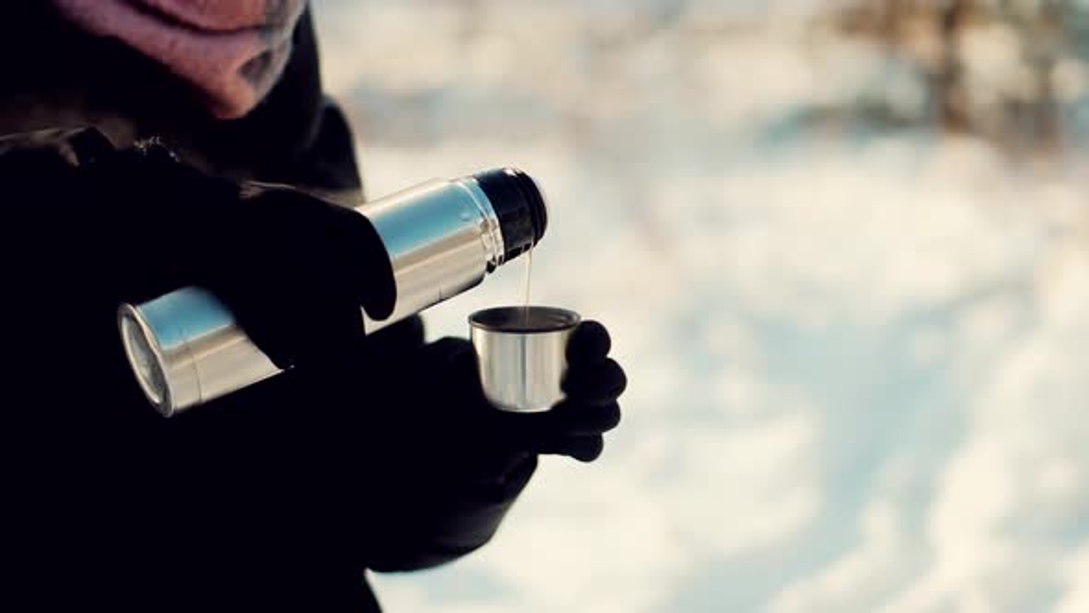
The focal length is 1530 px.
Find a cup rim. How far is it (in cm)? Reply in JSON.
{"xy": [506, 329], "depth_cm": 84.8}
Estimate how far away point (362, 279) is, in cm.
75.2
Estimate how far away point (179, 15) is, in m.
0.843
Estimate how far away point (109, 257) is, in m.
0.727
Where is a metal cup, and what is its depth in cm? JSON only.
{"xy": [523, 355], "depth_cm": 85.2}
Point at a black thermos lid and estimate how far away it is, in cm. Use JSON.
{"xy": [515, 207], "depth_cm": 83.6}
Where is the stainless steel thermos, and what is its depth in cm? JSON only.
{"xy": [421, 268], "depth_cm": 79.9}
